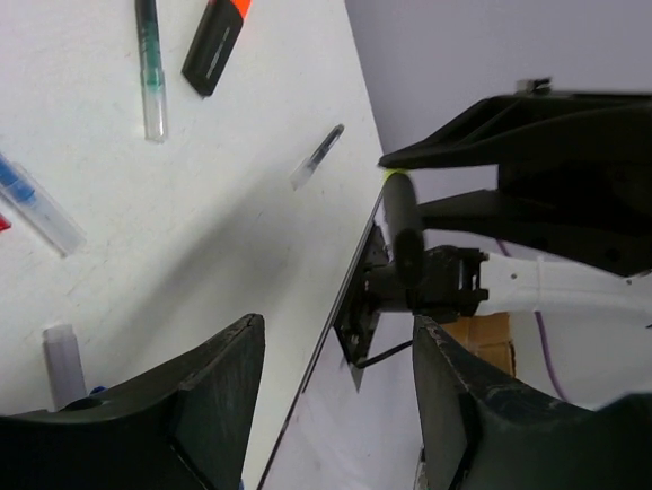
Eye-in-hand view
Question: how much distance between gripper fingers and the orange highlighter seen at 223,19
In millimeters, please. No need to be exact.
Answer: 265 millimetres

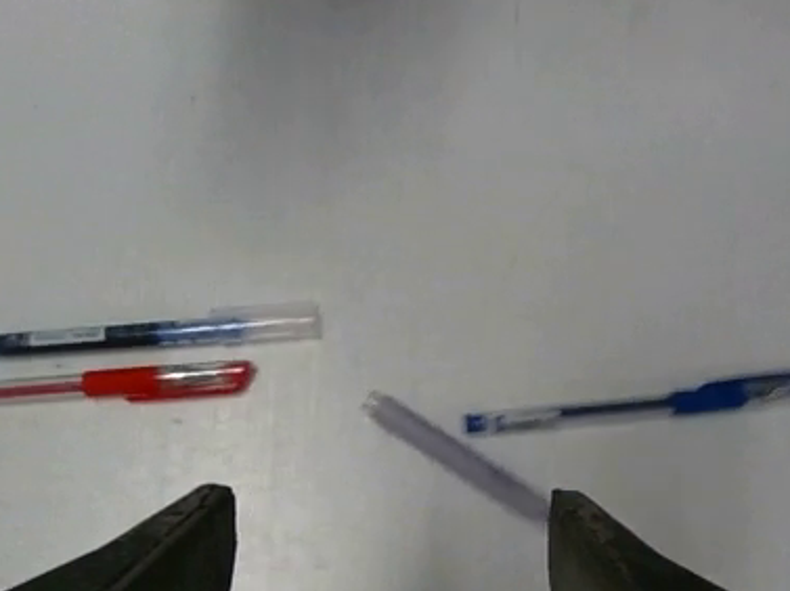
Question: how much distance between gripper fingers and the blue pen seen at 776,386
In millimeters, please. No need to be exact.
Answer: 240 millimetres

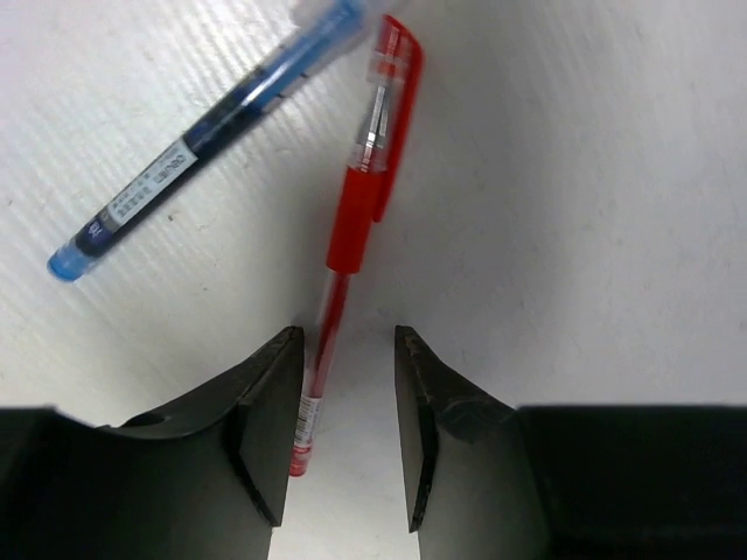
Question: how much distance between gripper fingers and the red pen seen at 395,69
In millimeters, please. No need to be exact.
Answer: 80 millimetres

